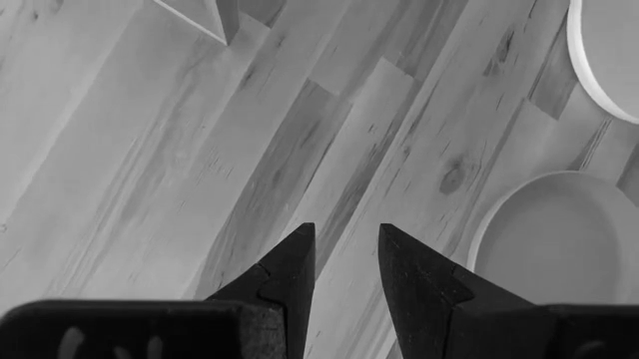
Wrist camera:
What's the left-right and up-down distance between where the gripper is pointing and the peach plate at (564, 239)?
Correction is 22.0 cm right and 10.0 cm down.
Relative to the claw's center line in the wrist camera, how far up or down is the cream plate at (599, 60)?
The cream plate at (599, 60) is 6.1 cm up.
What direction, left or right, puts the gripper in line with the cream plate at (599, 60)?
Going by the photo, right.
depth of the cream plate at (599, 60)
The cream plate at (599, 60) sits about 30.9 cm away.
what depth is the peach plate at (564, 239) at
30.4 cm from the camera.
